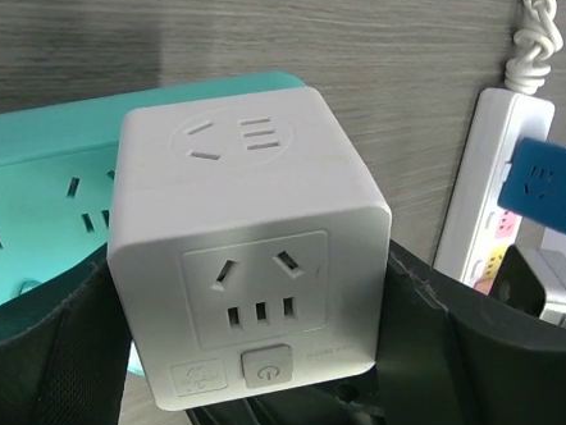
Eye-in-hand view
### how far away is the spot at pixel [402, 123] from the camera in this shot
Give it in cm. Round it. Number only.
34

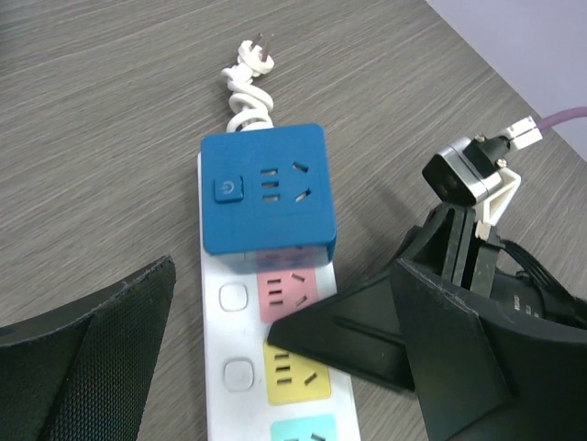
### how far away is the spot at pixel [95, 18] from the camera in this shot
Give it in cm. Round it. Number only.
29

